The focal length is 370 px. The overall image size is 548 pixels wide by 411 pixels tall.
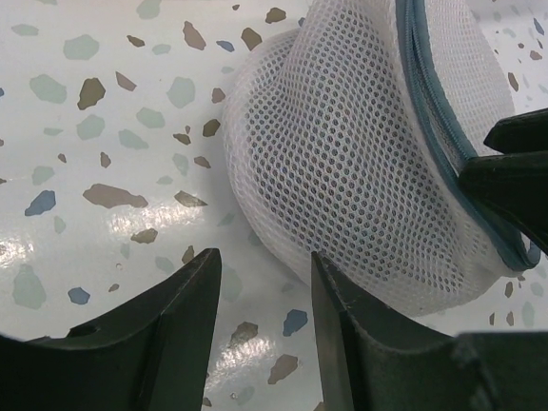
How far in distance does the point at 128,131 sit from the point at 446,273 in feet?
0.590

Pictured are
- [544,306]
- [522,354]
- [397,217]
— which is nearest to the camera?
[522,354]

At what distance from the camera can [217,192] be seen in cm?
21.9

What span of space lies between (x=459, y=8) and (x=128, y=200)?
0.688ft

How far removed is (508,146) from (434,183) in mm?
31

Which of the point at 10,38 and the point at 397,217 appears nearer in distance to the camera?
the point at 397,217

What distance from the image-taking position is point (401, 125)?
150 millimetres

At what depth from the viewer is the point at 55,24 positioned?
205mm

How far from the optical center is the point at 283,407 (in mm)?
207

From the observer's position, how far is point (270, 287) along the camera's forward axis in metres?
0.219

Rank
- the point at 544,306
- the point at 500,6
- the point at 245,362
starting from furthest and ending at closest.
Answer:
the point at 500,6 > the point at 544,306 > the point at 245,362

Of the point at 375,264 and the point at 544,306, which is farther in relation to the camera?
the point at 544,306

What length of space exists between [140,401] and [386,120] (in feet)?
0.432

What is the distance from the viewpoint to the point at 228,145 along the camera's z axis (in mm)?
188

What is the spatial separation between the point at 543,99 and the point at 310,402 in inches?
14.80

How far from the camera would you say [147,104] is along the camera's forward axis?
21.5 cm

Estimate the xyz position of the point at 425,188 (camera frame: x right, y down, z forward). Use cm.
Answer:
(6.3, -0.7, 15.3)

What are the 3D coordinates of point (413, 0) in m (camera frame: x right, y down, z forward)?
(0.055, -0.081, 0.142)

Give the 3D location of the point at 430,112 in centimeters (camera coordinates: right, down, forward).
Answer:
(5.8, -3.5, 13.5)

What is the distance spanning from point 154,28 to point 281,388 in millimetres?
226

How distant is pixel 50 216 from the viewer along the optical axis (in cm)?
18.5

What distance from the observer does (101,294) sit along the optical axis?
186mm
